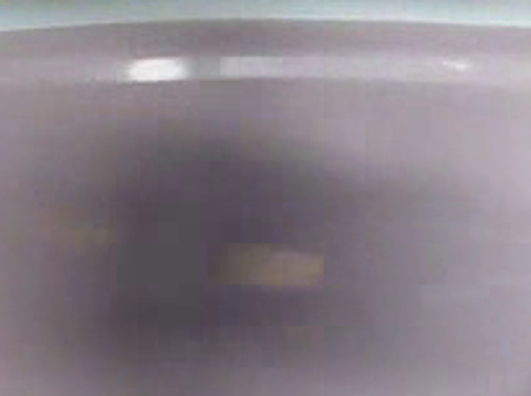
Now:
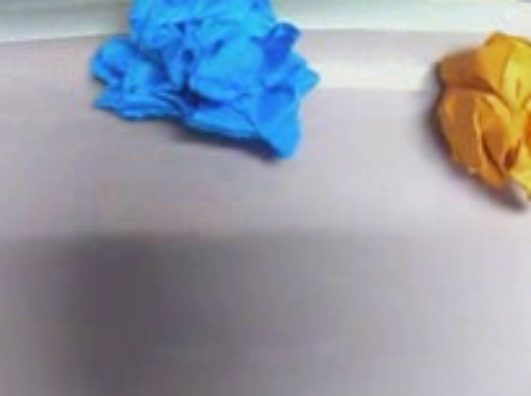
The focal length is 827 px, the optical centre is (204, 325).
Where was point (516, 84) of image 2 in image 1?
moved
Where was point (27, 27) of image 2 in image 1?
moved
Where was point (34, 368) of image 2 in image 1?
moved
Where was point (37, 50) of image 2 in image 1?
moved
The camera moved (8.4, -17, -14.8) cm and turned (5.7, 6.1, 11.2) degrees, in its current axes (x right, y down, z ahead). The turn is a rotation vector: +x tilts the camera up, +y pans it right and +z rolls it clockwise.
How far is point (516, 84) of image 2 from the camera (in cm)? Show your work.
In image 1: it moved, so can't triangulate
Depth ≈ 15.1 cm
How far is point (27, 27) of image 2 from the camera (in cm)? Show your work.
In image 1: it moved, so can't triangulate
Depth ≈ 16.5 cm
